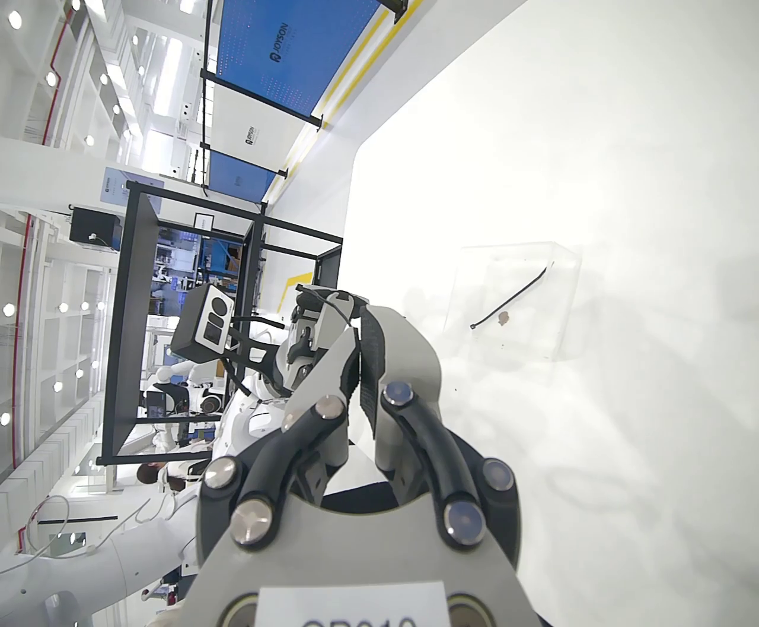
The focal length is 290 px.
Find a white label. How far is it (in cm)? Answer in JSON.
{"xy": [399, 604], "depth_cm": 4.9}
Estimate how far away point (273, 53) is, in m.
2.194
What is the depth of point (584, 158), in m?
0.226
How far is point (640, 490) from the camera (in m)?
0.179
